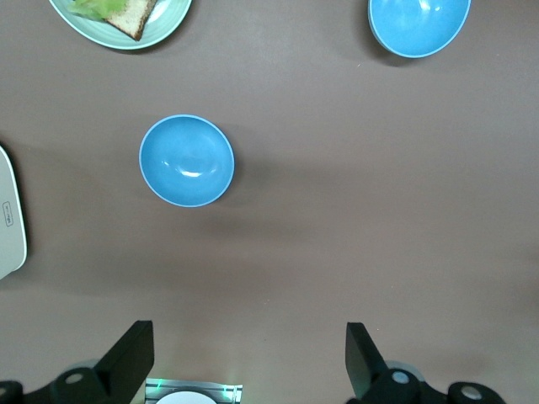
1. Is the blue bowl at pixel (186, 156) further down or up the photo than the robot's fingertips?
up
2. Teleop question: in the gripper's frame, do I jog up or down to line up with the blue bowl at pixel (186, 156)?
up
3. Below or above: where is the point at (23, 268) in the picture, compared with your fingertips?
above
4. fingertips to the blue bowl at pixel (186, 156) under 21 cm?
no
